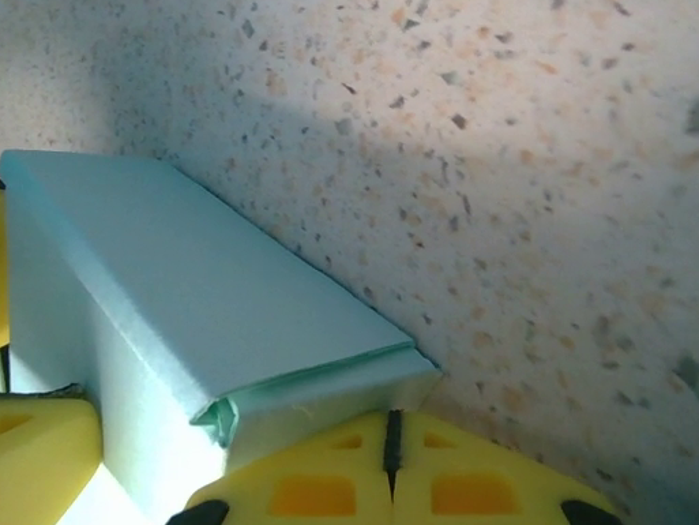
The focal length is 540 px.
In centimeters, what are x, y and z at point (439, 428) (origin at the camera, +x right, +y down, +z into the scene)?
(1.4, 2.5, 8.2)

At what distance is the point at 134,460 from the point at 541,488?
6.8 centimetres

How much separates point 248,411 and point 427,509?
0.026 m

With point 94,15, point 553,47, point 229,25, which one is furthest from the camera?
point 94,15

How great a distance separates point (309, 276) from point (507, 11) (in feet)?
0.200

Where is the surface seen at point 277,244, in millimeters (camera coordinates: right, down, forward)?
(-16, -4, 121)

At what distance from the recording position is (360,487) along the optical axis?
68mm

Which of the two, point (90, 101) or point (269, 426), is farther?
point (90, 101)

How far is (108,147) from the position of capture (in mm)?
194

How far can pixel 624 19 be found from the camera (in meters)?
0.064

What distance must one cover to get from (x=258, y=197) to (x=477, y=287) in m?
0.064

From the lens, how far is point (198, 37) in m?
0.140

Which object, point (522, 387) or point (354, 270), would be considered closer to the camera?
point (522, 387)

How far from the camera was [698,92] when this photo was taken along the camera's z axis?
0.059 metres

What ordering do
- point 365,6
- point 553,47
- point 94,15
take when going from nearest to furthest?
point 553,47, point 365,6, point 94,15

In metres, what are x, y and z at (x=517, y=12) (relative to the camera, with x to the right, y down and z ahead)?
(0.024, -0.036, 0.075)

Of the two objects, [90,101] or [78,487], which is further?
[90,101]

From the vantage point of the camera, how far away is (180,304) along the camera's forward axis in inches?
3.44

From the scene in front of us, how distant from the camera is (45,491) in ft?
0.318

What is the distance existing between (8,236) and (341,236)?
3.13 inches

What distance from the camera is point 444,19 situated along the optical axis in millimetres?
84

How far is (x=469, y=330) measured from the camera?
89 millimetres
